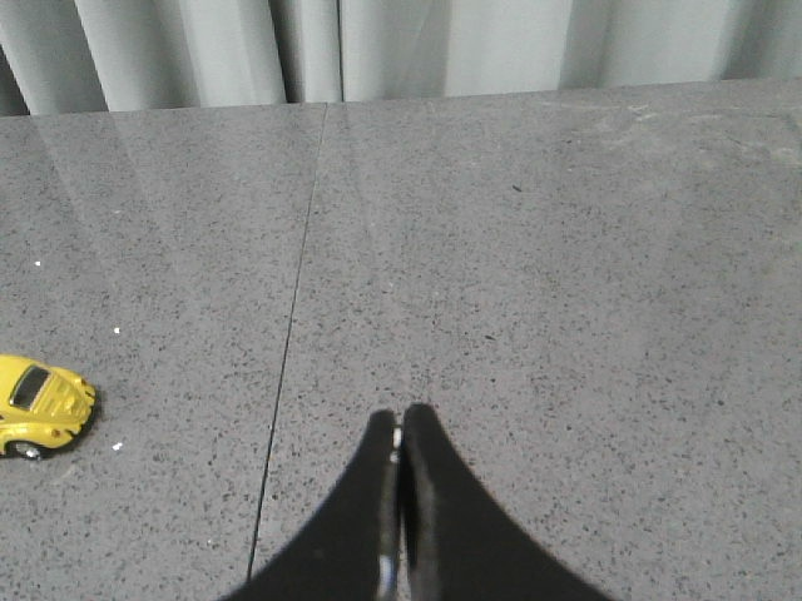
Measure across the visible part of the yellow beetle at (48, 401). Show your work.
True size: about 4.3 cm
Edge pixels: (48, 366), (48, 448)
Apparent size = 448 - 366 = 82 px
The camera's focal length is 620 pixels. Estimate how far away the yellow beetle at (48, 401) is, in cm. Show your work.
Distance = focal length * true size / apparent size = 620 * 4.3 / 82 = 32.5 cm
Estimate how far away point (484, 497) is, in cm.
8.1
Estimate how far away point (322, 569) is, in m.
0.066
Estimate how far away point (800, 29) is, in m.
0.643
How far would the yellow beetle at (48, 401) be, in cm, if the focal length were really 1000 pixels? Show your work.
Distance = focal length * true size / apparent size = 1000 * 4.3 / 82 = 52.4 cm
